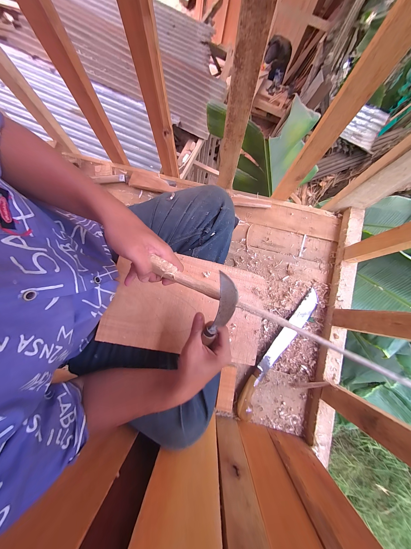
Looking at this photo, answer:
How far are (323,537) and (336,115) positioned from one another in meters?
0.718

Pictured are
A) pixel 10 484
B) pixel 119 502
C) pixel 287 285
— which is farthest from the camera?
pixel 287 285

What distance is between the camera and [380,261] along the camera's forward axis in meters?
0.983

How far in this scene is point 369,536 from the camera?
0.275 m

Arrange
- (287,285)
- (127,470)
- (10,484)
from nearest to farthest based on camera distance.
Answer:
(10,484) → (127,470) → (287,285)

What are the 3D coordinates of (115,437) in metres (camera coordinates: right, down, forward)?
(-0.167, 0.303, 0.322)

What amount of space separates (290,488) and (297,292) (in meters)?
0.437

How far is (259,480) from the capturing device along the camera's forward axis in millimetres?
351

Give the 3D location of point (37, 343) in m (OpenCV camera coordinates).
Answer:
(-0.195, 0.081, 0.201)

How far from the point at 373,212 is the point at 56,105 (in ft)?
8.663

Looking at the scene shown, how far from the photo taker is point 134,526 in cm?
21.5

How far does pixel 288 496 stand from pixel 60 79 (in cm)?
283.4

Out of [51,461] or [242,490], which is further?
[242,490]

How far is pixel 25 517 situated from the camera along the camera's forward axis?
202mm

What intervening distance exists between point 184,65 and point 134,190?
89.31 inches

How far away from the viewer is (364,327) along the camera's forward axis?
407 mm

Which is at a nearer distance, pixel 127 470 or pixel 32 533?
pixel 32 533

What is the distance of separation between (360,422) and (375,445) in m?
2.036

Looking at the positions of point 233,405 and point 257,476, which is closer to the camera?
point 257,476

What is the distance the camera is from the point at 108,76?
1.658 m

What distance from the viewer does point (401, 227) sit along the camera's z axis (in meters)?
0.390

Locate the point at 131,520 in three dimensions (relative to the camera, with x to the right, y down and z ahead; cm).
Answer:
(-9.4, 31.2, 22.0)

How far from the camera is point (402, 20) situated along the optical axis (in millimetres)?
227
